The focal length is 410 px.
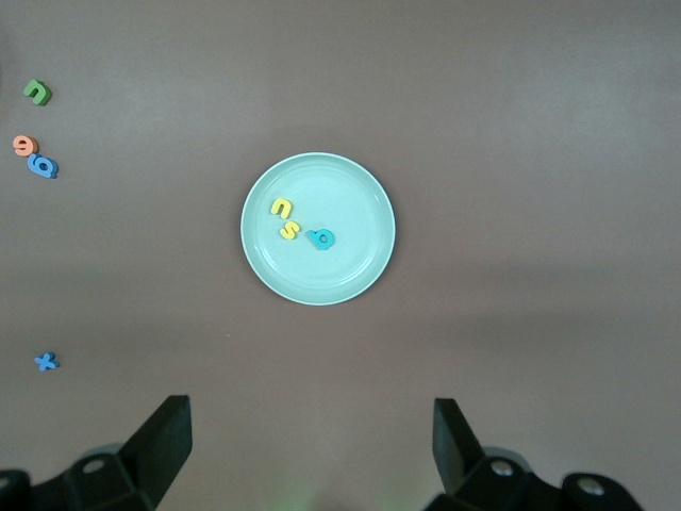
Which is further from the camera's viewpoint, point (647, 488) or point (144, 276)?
point (647, 488)

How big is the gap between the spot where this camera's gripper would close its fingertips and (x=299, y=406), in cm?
47.8

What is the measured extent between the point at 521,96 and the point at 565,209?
6.24 inches

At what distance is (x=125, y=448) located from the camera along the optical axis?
0.115 meters

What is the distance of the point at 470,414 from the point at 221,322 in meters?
0.390

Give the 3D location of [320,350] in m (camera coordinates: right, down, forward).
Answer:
(-0.032, 0.134, 0.591)

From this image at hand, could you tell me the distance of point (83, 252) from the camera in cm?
56.6

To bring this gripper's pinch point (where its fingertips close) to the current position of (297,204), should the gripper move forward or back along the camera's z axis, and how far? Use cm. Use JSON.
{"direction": "forward", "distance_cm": 37.7}

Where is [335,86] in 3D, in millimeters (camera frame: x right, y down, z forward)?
(-10, -215, 517)

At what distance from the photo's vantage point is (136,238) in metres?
0.561

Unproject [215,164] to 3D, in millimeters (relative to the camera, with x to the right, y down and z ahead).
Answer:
(-168, -122, 539)

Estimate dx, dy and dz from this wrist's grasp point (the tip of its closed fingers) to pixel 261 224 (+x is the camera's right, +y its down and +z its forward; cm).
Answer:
(-9.7, -10.3, 37.9)

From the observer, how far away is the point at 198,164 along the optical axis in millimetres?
539

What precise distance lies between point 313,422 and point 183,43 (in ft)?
1.794

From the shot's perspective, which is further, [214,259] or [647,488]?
[647,488]

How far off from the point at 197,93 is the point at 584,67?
0.488 meters

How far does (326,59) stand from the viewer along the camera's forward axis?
0.511 metres

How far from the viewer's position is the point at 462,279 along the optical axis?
1.859 ft

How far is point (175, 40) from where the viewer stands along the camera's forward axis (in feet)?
1.668

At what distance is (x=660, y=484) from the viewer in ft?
2.065

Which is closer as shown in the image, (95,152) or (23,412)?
(95,152)

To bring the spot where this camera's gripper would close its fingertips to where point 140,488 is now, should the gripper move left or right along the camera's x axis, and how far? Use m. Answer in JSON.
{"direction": "left", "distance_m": 0.046}

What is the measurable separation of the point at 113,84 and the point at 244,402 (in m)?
0.469

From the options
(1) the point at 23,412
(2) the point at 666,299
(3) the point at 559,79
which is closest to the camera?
(3) the point at 559,79

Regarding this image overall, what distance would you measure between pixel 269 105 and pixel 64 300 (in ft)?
1.313

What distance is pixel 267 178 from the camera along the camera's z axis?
522mm

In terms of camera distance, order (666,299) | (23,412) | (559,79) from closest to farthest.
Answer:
(559,79), (666,299), (23,412)
